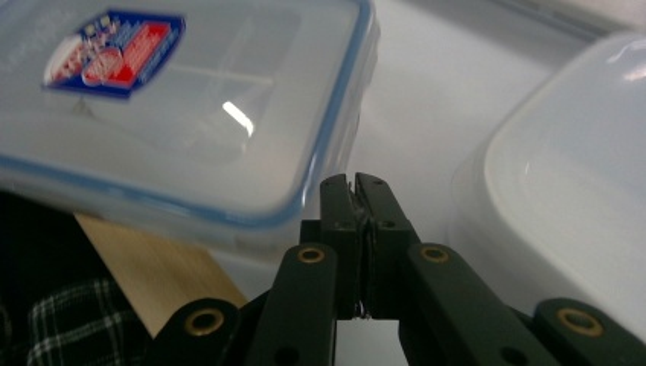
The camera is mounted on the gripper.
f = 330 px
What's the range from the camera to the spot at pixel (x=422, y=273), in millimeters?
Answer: roughly 65 millimeters
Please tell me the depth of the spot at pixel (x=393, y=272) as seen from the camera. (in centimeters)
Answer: roughly 7.8 centimeters
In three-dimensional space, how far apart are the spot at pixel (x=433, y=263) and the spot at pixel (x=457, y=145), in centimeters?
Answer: roughly 14.4 centimeters
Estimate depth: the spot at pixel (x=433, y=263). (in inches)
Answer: roughly 2.7 inches
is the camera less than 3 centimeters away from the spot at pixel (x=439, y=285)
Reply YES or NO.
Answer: NO
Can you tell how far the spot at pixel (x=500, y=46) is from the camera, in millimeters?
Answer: roughly 225 millimeters
